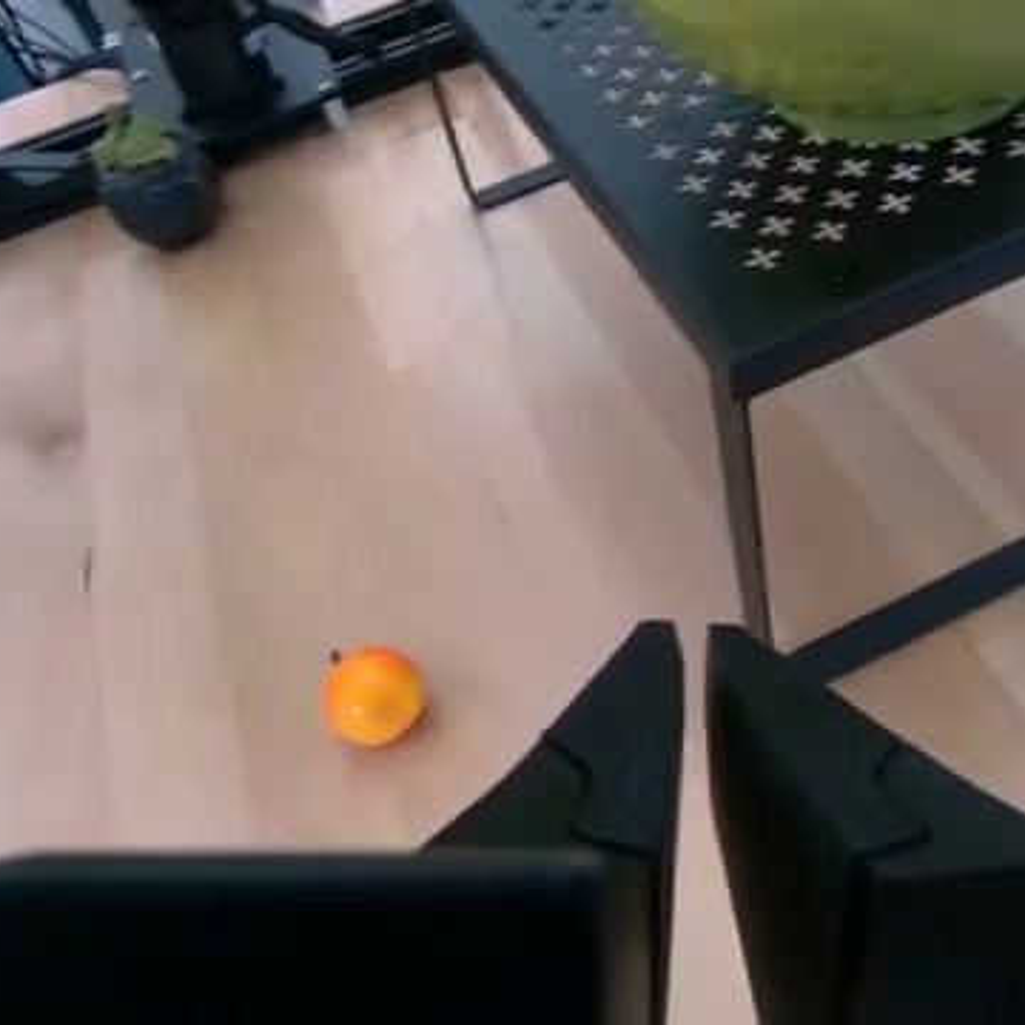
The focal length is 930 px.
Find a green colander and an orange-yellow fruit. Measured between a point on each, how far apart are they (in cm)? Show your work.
Green colander: at (878, 69), depth ~ 16.5 cm
Orange-yellow fruit: at (371, 684), depth ~ 29.4 cm
Difference across the image ~ 18.3 cm
Depth difference = 29.4 - 16.5 = 12.9 cm
Straight-line distance = sqrt(difference across the image**2 + depth difference**2) = sqrt(18.3**2 + 12.9**2) = 22.4 cm
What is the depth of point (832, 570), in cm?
32.2
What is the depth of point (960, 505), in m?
0.329
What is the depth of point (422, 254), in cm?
47.0
